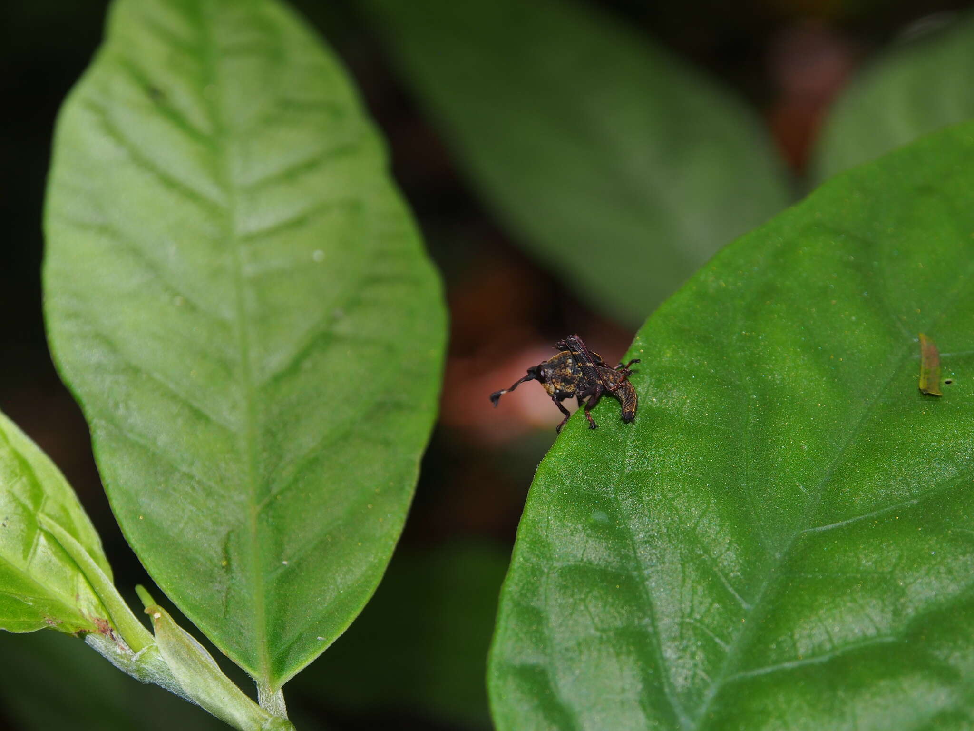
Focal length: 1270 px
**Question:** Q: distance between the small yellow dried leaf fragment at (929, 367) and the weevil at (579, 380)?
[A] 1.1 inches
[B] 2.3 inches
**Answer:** A

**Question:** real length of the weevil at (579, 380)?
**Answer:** 0.5 inches

